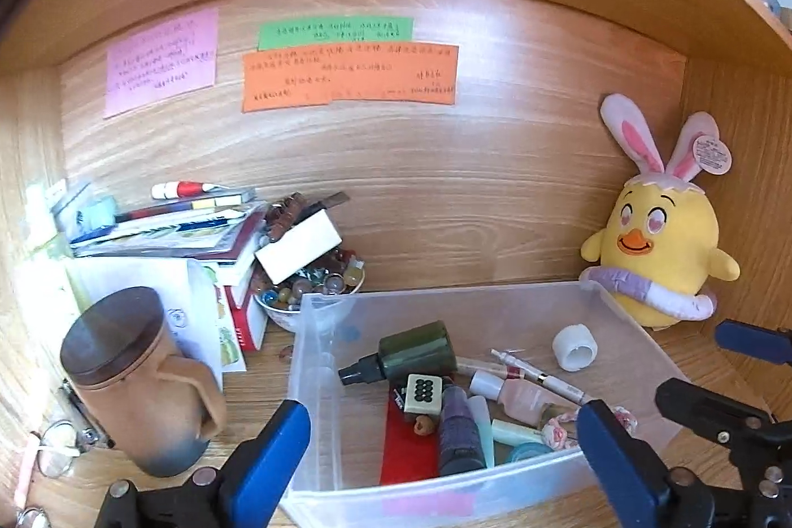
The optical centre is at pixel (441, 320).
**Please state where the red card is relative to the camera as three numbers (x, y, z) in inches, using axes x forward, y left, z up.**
(8.0, 0.8, -3.5)

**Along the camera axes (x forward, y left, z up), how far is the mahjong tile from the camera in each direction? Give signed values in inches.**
(9.2, 0.5, -2.3)

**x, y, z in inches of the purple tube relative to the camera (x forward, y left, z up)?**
(7.6, -0.3, -2.7)

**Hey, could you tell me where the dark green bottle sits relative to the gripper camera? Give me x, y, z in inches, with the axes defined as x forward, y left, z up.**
(9.9, 0.8, -1.3)

